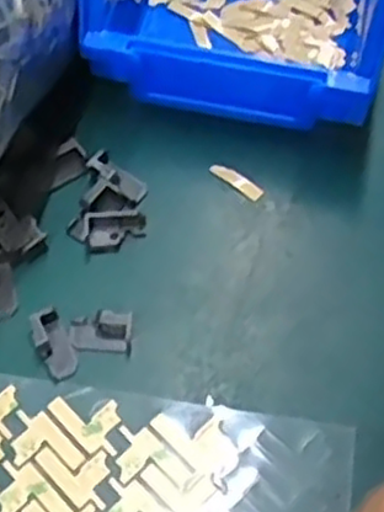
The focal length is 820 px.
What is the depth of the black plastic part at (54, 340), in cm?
26.7
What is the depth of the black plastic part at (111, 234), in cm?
28.6
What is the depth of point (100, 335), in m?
0.265
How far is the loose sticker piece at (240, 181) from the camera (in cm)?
30.0
